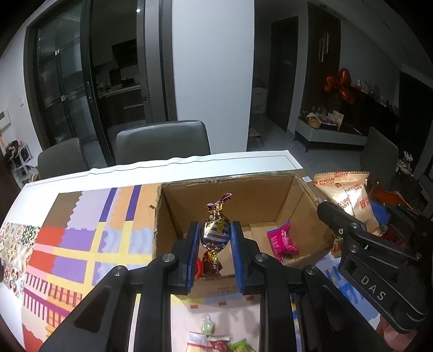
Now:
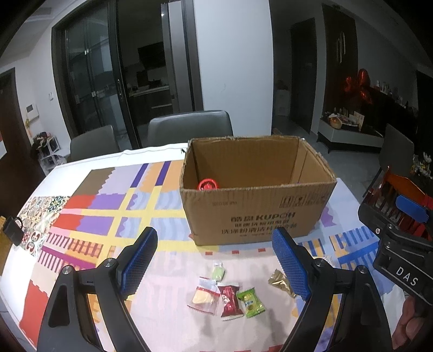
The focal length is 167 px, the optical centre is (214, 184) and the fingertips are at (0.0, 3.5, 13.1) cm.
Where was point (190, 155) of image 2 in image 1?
[162, 203]
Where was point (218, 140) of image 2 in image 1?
[196, 183]
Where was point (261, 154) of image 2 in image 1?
[248, 194]
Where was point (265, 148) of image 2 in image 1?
[253, 187]
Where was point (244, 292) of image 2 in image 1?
[236, 344]
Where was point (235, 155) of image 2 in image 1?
[216, 197]
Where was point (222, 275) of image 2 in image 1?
[212, 330]
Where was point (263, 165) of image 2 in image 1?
[249, 204]
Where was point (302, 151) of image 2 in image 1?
[297, 189]
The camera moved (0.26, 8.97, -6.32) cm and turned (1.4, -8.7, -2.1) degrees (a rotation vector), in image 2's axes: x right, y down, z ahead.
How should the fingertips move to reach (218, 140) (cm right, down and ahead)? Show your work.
Same point in image 1: (196, 183)
Lens distortion: small
Without the rotation = (196, 183) rotated by (-1.4, 8.7, 2.1) degrees = (221, 187)
Shift in y = 187 − 140 = 47 px
Pixels from centre = 187 − 184 = 3 px
Depth = (focal length × move down − pixels from centre × move ahead) ÷ shift = (167 × 8.97 − 3 × (-6.32)) ÷ 47 = (1497.99 − (-18.96)) ÷ 47 = 1516.95 ÷ 47 = 32.3 cm
Right of the camera ≈ 0.8 cm
Down from the camera ≈ -8.7 cm
From the fingertips = (right, down, depth) − fingertips = (0.8, -8.7, 32.3) − (0.0, 3.5, 13.1) = (0.8, -12.2, 19.2) cm
Is that point where the fingertips would close? no
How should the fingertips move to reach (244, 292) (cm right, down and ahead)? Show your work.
Same point in image 1: (236, 344)
Lens distortion: too large to triangulate
Depth ≈ 22.1 cm
Right of the camera ≈ 4.8 cm
Down from the camera ≈ 17.2 cm
From the fingertips = (right, down, depth) − fingertips = (4.8, 17.2, 22.1) − (0.0, 3.5, 13.1) = (4.8, 13.7, 9.0) cm
Is that point where the fingertips would close? no
